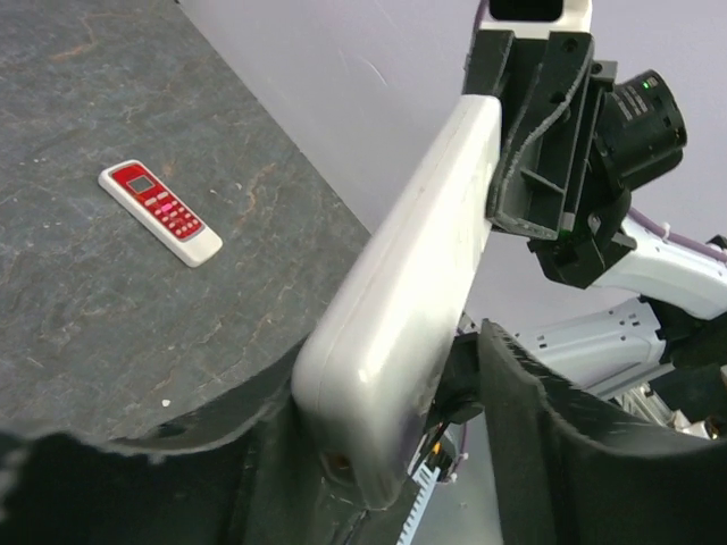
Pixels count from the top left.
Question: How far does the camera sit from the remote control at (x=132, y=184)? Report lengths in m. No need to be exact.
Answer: Around 0.51 m

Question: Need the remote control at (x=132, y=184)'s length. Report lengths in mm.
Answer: Around 134 mm

